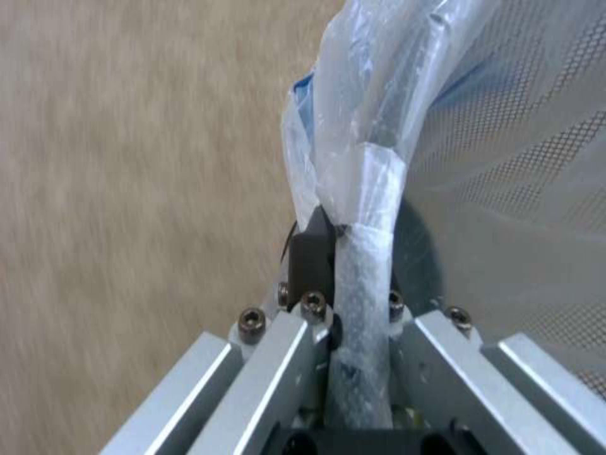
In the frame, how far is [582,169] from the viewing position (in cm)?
18.0

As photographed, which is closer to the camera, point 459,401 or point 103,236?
point 459,401

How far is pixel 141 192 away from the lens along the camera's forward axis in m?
0.432

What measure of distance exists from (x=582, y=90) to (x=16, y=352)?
22.27 inches

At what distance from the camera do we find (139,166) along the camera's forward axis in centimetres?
43.9

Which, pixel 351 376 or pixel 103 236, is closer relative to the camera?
pixel 351 376

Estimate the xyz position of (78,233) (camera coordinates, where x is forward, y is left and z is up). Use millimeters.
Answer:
(409, 301, -3)

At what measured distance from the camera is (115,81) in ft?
1.527

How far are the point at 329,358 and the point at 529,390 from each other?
5.5cm

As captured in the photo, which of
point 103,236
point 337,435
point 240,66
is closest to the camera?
point 337,435

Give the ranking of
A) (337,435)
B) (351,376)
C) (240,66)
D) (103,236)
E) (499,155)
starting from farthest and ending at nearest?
1. (240,66)
2. (103,236)
3. (499,155)
4. (351,376)
5. (337,435)

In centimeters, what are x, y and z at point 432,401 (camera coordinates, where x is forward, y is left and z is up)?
(8.5, -3.6, -3.6)

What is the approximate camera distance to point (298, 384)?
88mm

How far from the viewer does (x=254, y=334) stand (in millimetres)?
97

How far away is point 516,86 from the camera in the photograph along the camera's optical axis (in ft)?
0.615

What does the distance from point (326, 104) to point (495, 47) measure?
11.9 centimetres

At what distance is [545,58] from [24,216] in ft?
1.838

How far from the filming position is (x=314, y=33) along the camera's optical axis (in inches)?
21.32

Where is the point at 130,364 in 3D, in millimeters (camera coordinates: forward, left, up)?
(383, 215, -126)

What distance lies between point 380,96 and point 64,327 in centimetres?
44.3

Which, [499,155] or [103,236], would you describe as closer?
[499,155]

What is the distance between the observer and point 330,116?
136 mm

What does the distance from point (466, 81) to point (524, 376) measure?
0.541ft
